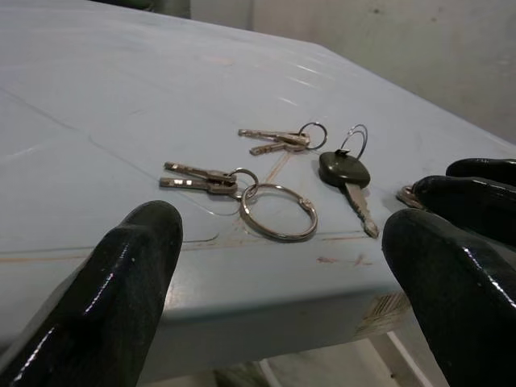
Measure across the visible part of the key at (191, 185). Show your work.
Actual size ≈ 4.1 cm
Edges: (159, 183), (236, 189)
Apparent size = √((236 - 159)² + (189 - 183)²) = 77 px
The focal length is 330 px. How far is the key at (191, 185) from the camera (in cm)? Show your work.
Distance from the camera = focal length · actual size / apparent size = 330 · 4.1 / 77 = 17.6 cm
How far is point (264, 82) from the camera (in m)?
0.41
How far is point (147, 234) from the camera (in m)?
0.08
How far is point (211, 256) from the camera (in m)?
0.14
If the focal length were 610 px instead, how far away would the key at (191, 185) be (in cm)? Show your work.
Distance from the camera = focal length · actual size / apparent size = 610 · 4.1 / 77 = 32.5 cm
